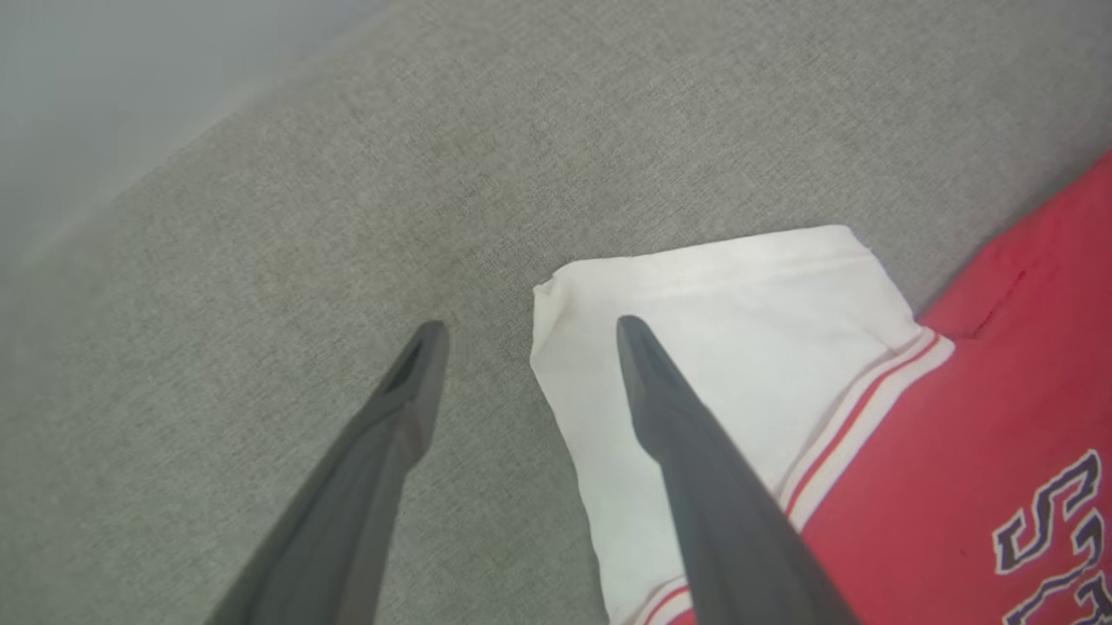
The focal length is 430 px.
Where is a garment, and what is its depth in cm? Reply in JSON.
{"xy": [774, 311], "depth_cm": 16.9}
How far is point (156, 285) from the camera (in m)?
0.170
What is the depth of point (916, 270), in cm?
17.9
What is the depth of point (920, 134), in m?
0.186
